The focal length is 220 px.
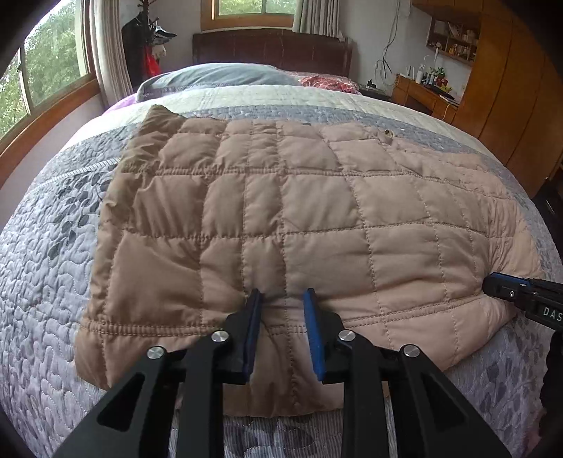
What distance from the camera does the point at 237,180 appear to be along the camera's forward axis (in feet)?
0.497

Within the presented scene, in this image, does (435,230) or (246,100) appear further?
(246,100)

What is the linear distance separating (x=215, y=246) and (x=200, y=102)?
1.381 ft

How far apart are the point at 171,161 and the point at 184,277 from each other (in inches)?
3.88

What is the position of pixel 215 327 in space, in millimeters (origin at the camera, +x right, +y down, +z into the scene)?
(-35, 47, 107)

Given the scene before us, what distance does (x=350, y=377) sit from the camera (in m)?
0.057

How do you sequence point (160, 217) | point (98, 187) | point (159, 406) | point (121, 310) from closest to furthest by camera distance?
point (159, 406) < point (121, 310) < point (160, 217) < point (98, 187)

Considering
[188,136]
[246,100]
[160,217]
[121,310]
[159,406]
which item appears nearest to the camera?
[159,406]

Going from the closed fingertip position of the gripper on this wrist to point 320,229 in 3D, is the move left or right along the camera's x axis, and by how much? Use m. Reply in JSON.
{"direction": "right", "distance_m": 0.026}

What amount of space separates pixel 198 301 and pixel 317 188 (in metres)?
0.110

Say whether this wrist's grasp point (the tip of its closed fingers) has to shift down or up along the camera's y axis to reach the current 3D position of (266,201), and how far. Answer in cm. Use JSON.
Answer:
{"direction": "up", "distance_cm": 6.1}

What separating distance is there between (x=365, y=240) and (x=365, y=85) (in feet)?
9.441

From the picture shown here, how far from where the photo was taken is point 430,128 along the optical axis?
0.419 meters

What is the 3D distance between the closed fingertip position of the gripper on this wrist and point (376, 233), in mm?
76

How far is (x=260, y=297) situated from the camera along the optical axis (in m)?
0.116

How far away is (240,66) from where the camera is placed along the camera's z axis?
0.660m

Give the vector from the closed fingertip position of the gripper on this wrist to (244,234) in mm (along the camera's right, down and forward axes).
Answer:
(-22, -38, 3)

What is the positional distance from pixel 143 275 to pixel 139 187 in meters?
0.070

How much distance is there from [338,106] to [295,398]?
19.42 inches

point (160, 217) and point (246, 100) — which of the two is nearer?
point (160, 217)

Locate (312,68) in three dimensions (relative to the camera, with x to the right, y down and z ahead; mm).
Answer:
(358, -1931, 1865)

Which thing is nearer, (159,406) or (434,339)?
(159,406)

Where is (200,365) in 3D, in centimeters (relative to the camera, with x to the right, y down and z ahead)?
(-2.7, 4.2, 6.0)

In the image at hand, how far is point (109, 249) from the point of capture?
0.345 ft

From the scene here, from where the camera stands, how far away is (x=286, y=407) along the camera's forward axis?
9.4 centimetres

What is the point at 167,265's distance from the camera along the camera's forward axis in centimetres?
11.5

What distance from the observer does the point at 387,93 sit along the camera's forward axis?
209.2 cm
